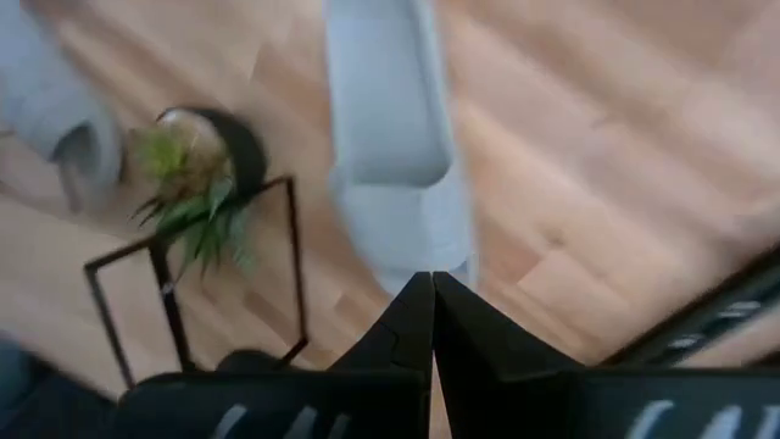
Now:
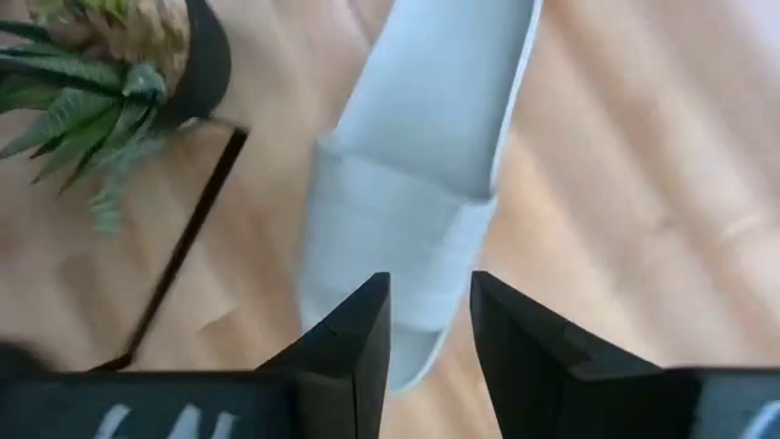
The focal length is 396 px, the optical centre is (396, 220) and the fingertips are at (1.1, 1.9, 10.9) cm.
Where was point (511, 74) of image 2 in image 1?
[423, 70]
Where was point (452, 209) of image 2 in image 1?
[418, 197]
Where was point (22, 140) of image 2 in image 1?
[186, 258]
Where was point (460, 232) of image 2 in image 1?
[432, 207]
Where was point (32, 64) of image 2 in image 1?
[168, 218]
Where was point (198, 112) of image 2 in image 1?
[257, 184]
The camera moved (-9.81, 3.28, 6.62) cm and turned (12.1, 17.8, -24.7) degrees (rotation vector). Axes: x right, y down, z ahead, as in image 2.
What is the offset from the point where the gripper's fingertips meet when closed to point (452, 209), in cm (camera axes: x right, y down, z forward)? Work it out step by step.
Same point in image 1: (418, 197)
Lens distortion: small
Without the rotation = (418, 197) rotated by (-12.1, -17.8, 24.7) degrees = (285, 264)
Shift in x = 285 - 452 = -167 px
Pixels from centre = 285 - 396 = -111 px
Depth = (focal length · move right - pixels from centre · move ahead) / shift = (396 · (-9.81) - (-111) · 6.62) / (-167) = (-3884.76 - (-734.82)) / (-167) = -3149.94 / (-167) = 18.9 cm
Right of the camera = (x - centre x) · depth / focal length = (452 - 396) · 18.9 / 396 = 2.7 cm
Down from the camera = (y - centre y) · depth / focal length = (209 - 220) · 18.9 / 396 = -0.5 cm
Offset = (right, down, depth) - fingertips = (2.7, -0.5, 18.9) - (1.1, 1.9, 10.9) = (1.6, -2.4, 8.0) cm
Would closing now pinch that exact spot? no
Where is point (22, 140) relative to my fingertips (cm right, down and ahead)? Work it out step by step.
Same point in image 1: (186, 258)
Lens distortion: small
Without the rotation = (186, 258) rotated by (-12.1, -17.8, 24.7) degrees = (-30, 213)
Shift in y = 213 - 140 = 73 px
Pixels from centre = 213 - 220 = -7 px
Depth = (focal length · move down - pixels from centre · move ahead) / shift = (396 · 3.28 - (-7) · 6.62) / 73 = (1298.88 - (-46.34)) / 73 = 1345.22 / 73 = 18.4 cm
Right of the camera ≈ -17.6 cm
Down from the camera ≈ -3.8 cm
Offset = (right, down, depth) - fingertips = (-17.6, -3.8, 18.4) - (1.1, 1.9, 10.9) = (-18.7, -5.7, 7.5) cm
Would closing now pinch that exact spot? no
